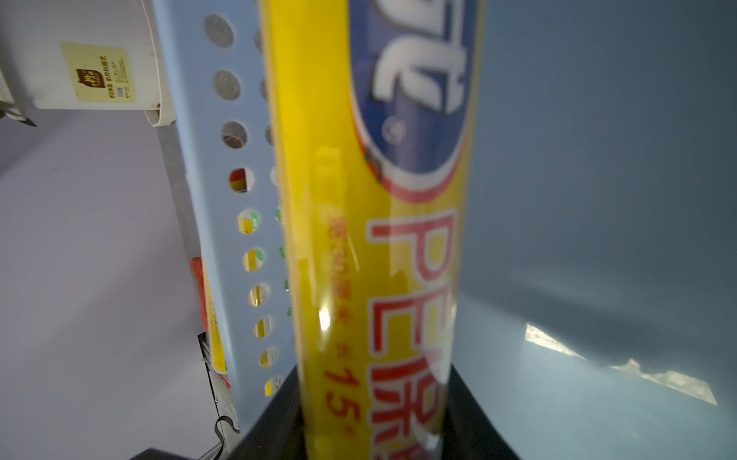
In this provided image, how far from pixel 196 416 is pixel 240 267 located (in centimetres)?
75.5

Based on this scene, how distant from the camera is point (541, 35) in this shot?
80 mm

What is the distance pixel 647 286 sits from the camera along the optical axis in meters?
0.077

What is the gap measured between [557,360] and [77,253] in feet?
2.084

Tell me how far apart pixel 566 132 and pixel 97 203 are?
0.610m

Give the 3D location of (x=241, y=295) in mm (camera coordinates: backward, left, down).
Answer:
(-106, 52, 27)

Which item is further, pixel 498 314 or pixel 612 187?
pixel 498 314

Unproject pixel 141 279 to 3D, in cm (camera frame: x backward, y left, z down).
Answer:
(-48.5, 42.8, 9.6)

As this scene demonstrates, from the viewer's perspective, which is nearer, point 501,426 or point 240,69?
point 240,69

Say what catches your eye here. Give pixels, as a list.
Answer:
- roll [378,239]

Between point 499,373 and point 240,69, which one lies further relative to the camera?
point 499,373

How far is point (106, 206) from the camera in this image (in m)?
0.429

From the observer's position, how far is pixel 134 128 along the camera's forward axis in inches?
16.87

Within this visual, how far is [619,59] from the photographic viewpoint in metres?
0.071

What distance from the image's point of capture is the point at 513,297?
4.07 inches

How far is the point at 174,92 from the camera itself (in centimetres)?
8.3

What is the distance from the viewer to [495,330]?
0.364 feet
